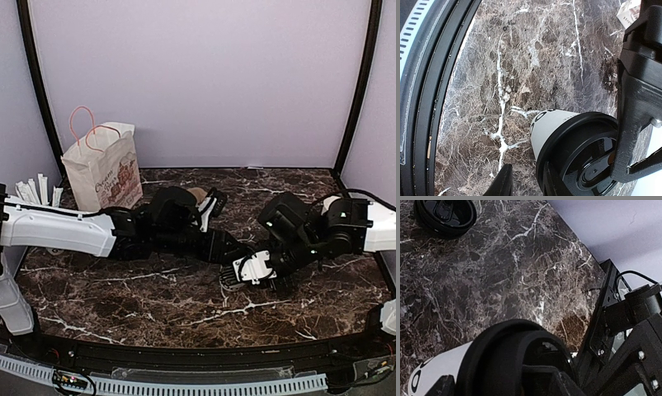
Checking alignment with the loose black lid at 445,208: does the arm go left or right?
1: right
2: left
2

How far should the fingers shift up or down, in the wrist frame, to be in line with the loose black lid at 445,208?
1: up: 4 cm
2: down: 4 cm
1

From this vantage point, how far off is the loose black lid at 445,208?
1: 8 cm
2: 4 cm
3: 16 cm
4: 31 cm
4

